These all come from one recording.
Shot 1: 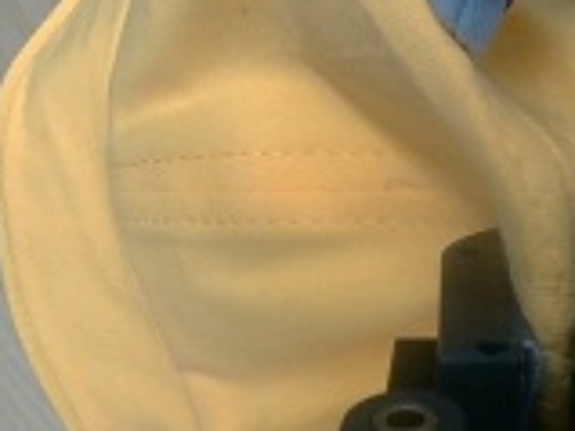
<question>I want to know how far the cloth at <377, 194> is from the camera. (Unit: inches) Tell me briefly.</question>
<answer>Estimated at 5.2 inches.</answer>
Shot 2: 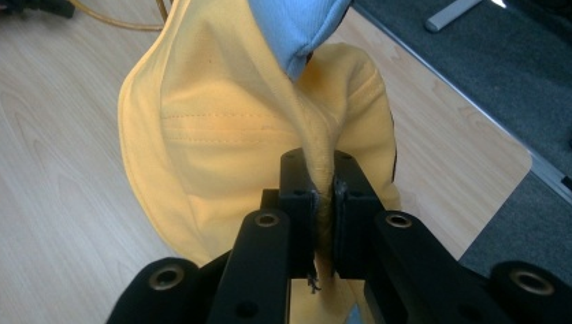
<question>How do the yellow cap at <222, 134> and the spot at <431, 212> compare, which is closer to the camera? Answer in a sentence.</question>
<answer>The yellow cap at <222, 134> sits closer.</answer>
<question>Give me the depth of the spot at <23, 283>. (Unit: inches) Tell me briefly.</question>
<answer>11.7 inches from the camera.</answer>
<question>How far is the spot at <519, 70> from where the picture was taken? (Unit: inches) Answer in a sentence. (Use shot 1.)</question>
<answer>That's 4.6 inches.</answer>
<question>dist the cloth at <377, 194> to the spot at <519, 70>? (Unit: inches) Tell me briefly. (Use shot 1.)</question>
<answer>Best guess: 1.2 inches.</answer>
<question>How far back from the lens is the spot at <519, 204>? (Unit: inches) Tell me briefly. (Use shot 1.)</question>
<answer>Somewhere near 3.5 inches.</answer>
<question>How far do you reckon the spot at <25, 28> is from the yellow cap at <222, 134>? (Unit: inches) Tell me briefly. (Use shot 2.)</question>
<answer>Best guess: 18.3 inches.</answer>
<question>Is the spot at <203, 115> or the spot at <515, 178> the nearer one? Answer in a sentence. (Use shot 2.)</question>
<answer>The spot at <203, 115> is nearer.</answer>
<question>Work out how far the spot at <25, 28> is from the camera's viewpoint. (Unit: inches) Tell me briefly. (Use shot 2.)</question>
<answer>Close to 16.3 inches.</answer>
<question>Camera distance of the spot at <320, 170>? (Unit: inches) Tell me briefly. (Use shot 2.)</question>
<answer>About 3.6 inches.</answer>
